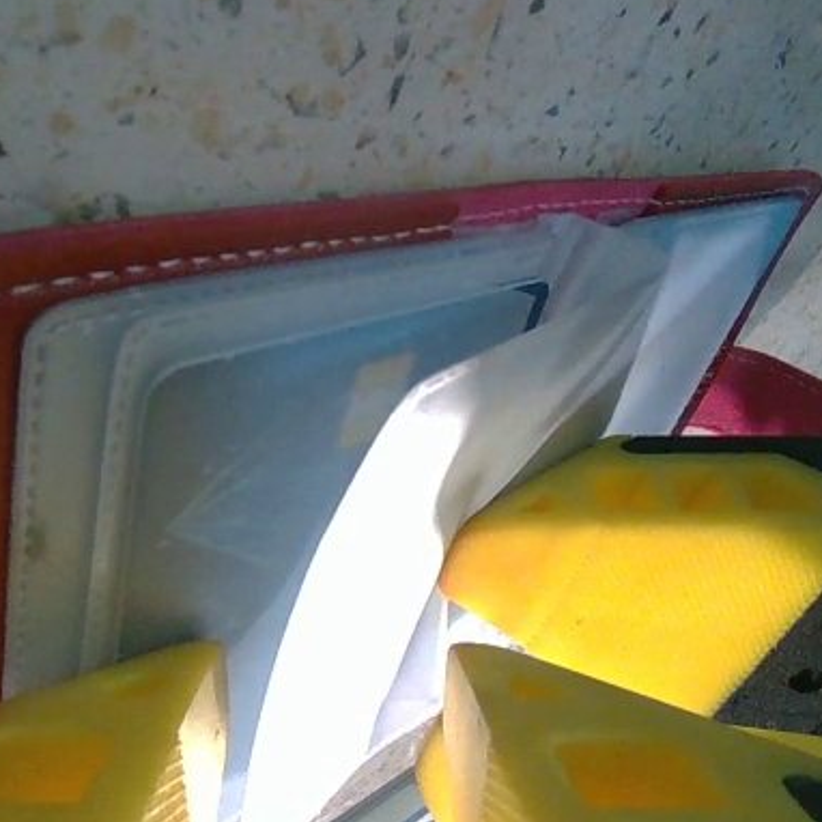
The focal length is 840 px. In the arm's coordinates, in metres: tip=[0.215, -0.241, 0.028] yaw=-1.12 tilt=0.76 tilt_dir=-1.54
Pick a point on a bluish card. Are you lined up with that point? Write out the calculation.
Bluish card: pixel (257, 476)
Where the gripper would land, going straight down: (254, 600)
Offset right in the picture ~ 0.002 m
Offset up in the picture ~ 0.021 m
Picture right, in the arm's axes = (cos(yaw), sin(yaw)) = (cos(-1.12), sin(-1.12)) = (0.436, -0.900)
Picture up, in the arm's axes = (-sin(yaw), cos(yaw)) = (0.900, 0.436)
Move = offset right * picture right + offset up * picture up = 0.002 * (0.436, -0.900) + 0.021 * (0.900, 0.436) = (0.020, 0.007) m
Target = tip + move = (0.215, -0.241) + (0.020, 0.007) = (0.235, -0.234) m
Distance to move = sqrt(0.020**2 + 0.007**2) = 0.021 m
Lined up (within 0.02 m)? 0.021 >= 0.02, so no
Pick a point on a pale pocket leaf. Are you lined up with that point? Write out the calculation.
Pale pocket leaf: pixel (461, 487)
Where the gripper would land, going straight down: (254, 600)
Offset right in the picture ~ 0.038 m
Offset up in the picture ~ -0.008 m (measured in the arm's xy plane; from this camera angle, the point appears above the landing spot)
Picture right, in the arm's axes = (cos(yaw), sin(yaw)) = (cos(-1.12), sin(-1.12)) = (0.436, -0.900)
Picture up, in the arm's axes = (-sin(yaw), cos(yaw)) = (0.900, 0.436)
Move = offset right * picture right + offset up * picture up = 0.038 * (0.436, -0.900) + (-0.008) * (0.900, 0.436) = (0.009, -0.038) m
Target = tip + move = (0.215, -0.241) + (0.009, -0.038) = (0.224, -0.279) m
Distance to move = sqrt(0.009**2 + (-0.038)**2) = 0.039 m
Lined up (within 0.02 m)? 0.039 >= 0.02, so no
